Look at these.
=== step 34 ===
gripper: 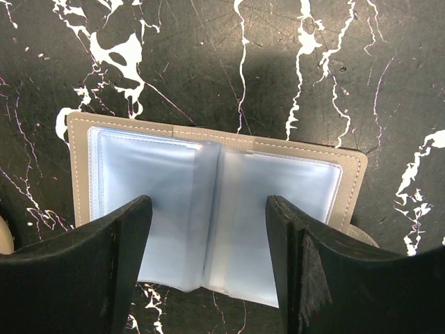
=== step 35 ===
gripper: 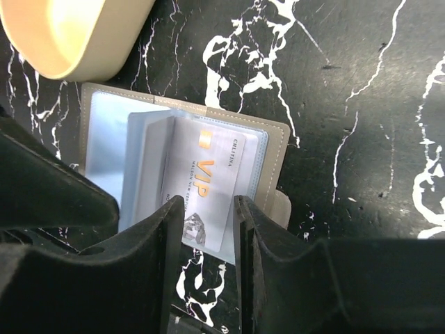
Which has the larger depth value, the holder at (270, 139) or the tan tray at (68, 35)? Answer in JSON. {"answer": "tan tray"}
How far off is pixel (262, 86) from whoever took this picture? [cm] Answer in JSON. {"answer_cm": 17.0}
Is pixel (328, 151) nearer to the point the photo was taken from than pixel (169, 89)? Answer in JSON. {"answer": true}
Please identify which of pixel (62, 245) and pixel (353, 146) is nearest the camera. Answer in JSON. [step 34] {"answer": "pixel (62, 245)"}
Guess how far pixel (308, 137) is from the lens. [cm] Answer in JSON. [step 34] {"answer_cm": 14.0}
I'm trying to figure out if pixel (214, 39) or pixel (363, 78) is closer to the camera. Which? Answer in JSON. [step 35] {"answer": "pixel (363, 78)"}
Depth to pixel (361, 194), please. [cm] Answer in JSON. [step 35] {"answer_cm": 15.5}
